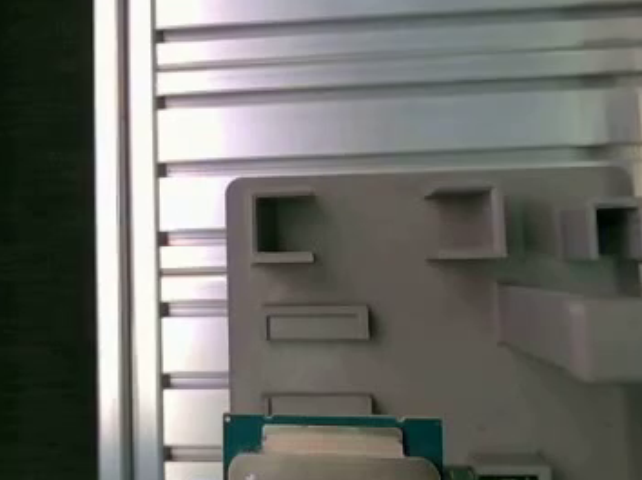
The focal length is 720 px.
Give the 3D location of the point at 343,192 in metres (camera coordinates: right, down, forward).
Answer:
(0.012, -0.026, 0.401)

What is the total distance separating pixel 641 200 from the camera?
0.374 meters

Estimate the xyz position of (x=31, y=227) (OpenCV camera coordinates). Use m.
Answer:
(-0.546, -0.022, 1.306)

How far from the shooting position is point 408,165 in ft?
1.350

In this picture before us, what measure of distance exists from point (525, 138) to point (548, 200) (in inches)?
1.43

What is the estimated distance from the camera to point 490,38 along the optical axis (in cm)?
41.2

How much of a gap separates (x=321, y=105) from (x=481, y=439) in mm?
202

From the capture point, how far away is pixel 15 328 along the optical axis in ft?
4.291

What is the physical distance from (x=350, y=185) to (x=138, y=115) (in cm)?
12.7

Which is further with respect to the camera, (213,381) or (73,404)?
(73,404)

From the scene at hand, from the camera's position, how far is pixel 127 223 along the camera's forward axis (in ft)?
1.314

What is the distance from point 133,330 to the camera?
40.2cm

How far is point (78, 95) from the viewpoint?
51.44 inches

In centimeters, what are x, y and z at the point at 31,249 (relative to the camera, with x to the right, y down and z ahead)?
(-54.5, 1.9, 130.7)

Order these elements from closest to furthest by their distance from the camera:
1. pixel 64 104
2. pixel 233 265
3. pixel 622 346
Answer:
pixel 622 346 → pixel 233 265 → pixel 64 104

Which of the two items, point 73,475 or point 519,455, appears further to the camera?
point 73,475

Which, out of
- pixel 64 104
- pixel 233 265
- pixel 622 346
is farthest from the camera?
pixel 64 104

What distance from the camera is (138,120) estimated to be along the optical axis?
40.0 cm

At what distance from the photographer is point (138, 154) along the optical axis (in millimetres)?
399

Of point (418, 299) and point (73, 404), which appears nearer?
point (418, 299)

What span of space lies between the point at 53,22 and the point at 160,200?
1064mm

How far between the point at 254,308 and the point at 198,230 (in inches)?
2.19

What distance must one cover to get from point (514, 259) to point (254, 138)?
0.157 meters
